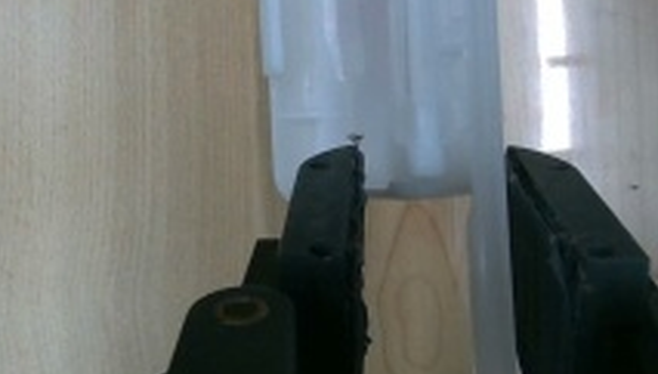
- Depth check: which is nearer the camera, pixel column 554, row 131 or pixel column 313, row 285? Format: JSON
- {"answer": "pixel column 313, row 285"}
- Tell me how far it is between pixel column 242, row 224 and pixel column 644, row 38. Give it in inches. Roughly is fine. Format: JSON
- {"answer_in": 5}
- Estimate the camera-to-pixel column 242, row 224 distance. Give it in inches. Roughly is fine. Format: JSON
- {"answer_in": 7}
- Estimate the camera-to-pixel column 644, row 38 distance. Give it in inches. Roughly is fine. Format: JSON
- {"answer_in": 7}
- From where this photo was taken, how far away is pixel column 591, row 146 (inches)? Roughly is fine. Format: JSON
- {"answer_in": 7}
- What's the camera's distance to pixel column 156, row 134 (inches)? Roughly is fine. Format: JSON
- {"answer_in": 7}
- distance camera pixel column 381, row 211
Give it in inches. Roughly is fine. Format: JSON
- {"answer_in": 7}
